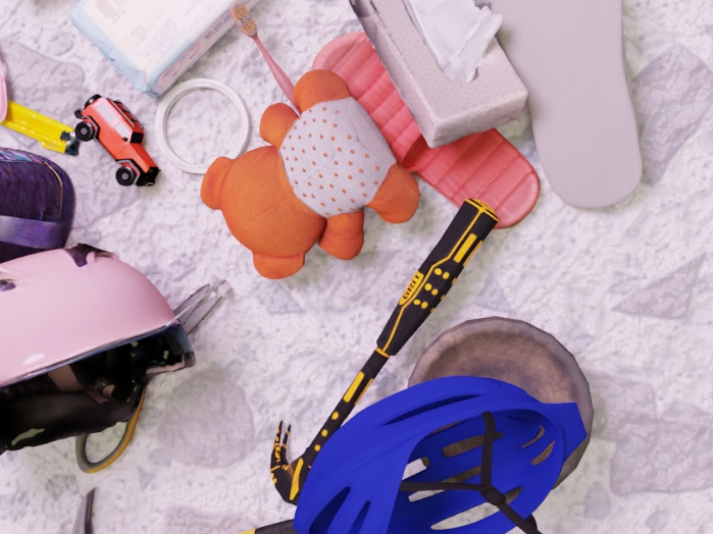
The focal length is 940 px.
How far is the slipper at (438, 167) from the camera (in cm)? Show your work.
Edges: (318, 52), (532, 210)
True span across the line of sight ≈ 24.5 cm
Span in the image = √((532 − 318)² + (210 − 52)²) = 266 px
Distance = focal length × true span ÷ span in the image = 940 × 24.5 ÷ 266 = 86.6 cm
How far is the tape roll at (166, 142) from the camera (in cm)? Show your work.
Edges: (154, 125), (251, 125)
True span across the line of sight ≈ 9.4 cm
Span in the image = 251 − 154 = 97 px
Distance = focal length × true span ÷ span in the image = 940 × 9.4 ÷ 97 = 91.1 cm
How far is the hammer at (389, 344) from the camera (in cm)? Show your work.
Edges: (478, 199), (275, 483)
True span across the line of sight ≈ 31.5 cm
Span in the image = √((478 − 275)² + (483 − 199)²) = 349 px
Distance = focal length × true span ÷ span in the image = 940 × 31.5 ÷ 349 = 84.8 cm
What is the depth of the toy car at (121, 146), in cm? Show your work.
Edges: (83, 106), (155, 182)
True span across the line of sight ≈ 10.1 cm
Span in the image = √((155 − 83)² + (182 − 106)²) = 105 px
Distance = focal length × true span ÷ span in the image = 940 × 10.1 ÷ 105 = 90.4 cm
